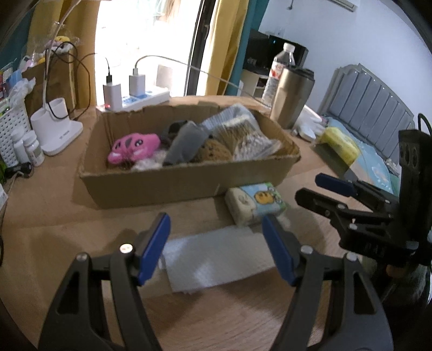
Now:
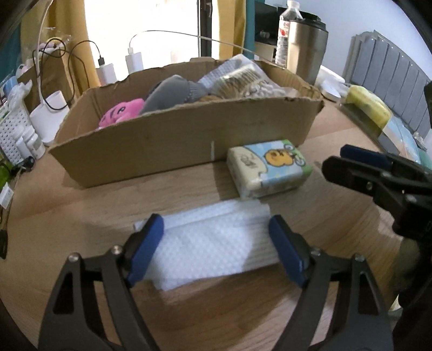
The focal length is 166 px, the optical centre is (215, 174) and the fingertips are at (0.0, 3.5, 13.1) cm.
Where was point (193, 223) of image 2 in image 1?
[200, 242]
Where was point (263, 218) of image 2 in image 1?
[254, 239]
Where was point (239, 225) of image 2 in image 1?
[236, 245]
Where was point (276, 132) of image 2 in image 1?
[263, 177]
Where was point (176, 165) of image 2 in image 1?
[187, 197]
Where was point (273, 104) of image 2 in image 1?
[265, 162]
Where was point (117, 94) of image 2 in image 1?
[131, 123]
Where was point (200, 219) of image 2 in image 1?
[206, 240]
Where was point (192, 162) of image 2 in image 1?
[199, 196]
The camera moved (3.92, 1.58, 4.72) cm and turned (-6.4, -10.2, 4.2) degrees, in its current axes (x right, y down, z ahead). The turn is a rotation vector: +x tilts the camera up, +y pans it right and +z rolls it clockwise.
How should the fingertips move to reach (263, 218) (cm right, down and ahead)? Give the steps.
Match in image 1: (254, 239)
Lens distortion: too large to triangulate
Estimated depth: about 11.7 cm
Right of the camera: about 3.6 cm
Down from the camera: about 3.3 cm
Offset = (right, down, depth) - fingertips = (3.6, 3.3, 11.7) - (0.0, 3.5, 13.1) = (3.6, -0.2, -1.4) cm
Between the fingers? maybe
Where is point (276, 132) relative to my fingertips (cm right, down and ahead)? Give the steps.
Match in image 1: (263, 177)
Lens distortion: too large to triangulate
Estimated depth: about 14.3 cm
Right of the camera: about 5.7 cm
Down from the camera: about -3.9 cm
Offset = (right, down, depth) - fingertips = (5.7, -3.9, 14.3) - (0.0, 3.5, 13.1) = (5.7, -7.4, 1.2) cm
Between the fingers? no
